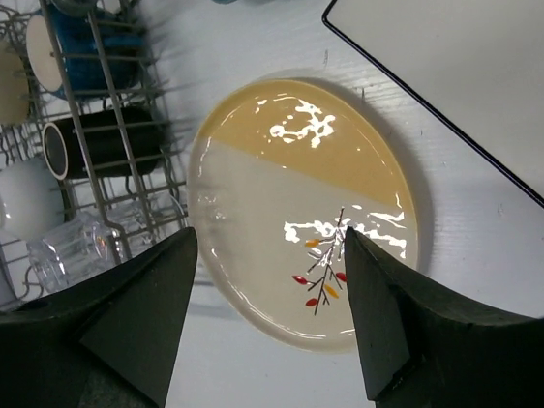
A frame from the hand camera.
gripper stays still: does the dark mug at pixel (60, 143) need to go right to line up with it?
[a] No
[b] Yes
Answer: [b] Yes
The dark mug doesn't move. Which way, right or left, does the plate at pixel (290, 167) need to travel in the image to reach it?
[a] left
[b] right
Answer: [a] left
